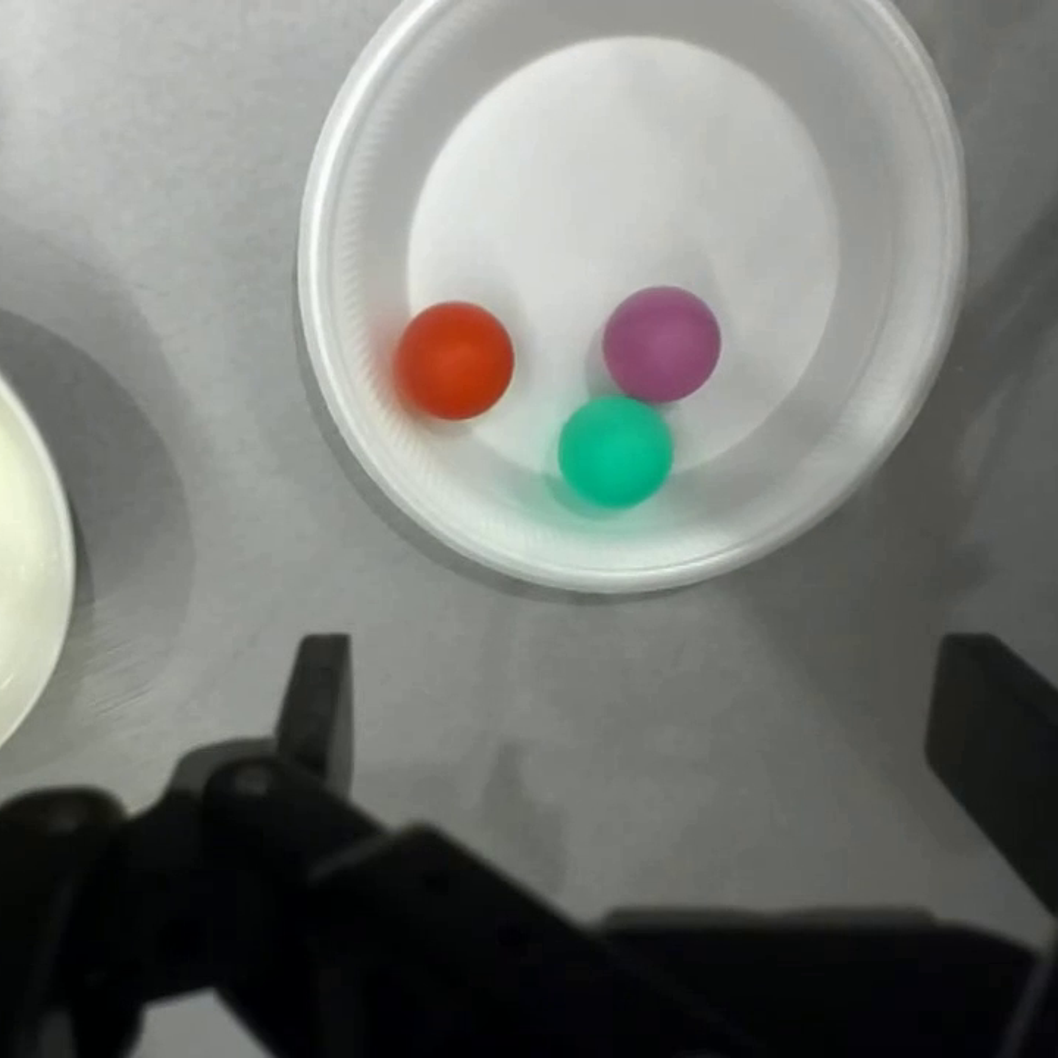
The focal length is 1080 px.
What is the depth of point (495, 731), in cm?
43.6
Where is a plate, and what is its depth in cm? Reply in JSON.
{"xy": [632, 162], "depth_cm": 36.9}
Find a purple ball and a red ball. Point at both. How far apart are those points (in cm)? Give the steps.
Purple ball: pixel (660, 344), depth ≈ 35.0 cm
Red ball: pixel (456, 360), depth ≈ 35.3 cm
Difference across the image ≈ 6.6 cm
Depth difference = 35.3 - 35.0 = 0.3 cm
Total distance = √(difference across the image² + depth difference²) = √(6.6² + 0.3²) = 6.6 cm
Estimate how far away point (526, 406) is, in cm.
39.3
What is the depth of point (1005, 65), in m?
0.371
